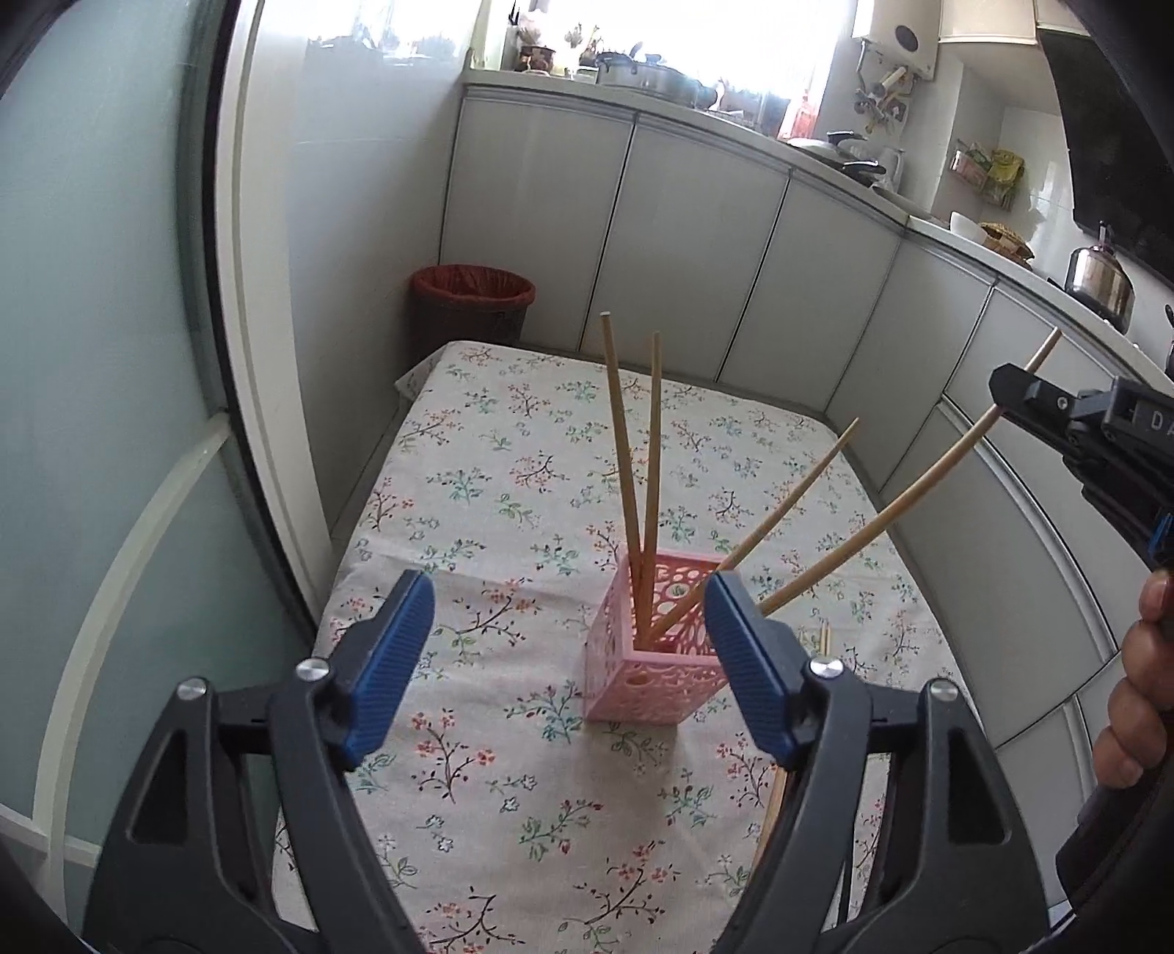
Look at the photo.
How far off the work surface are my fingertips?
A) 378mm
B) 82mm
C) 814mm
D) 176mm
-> D
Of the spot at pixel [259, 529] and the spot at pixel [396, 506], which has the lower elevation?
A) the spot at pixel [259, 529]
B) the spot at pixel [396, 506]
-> B
